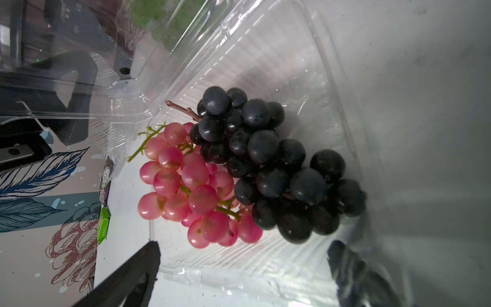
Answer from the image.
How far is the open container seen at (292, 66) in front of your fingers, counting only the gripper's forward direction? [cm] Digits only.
8.4
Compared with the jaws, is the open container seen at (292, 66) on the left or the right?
right
